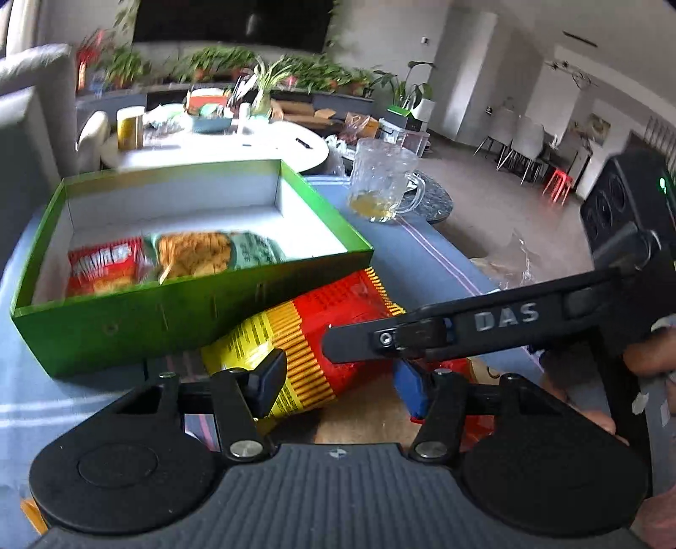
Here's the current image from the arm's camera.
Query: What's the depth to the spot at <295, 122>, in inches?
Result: Roughly 78.2 in
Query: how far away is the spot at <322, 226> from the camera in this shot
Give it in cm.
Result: Roughly 30.4 cm
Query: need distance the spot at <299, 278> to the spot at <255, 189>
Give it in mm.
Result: Roughly 202 mm
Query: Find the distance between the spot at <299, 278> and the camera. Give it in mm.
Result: Roughly 227 mm
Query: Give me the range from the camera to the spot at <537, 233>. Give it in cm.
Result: Roughly 234.2 cm
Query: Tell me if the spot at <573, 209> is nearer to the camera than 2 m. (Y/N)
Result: N
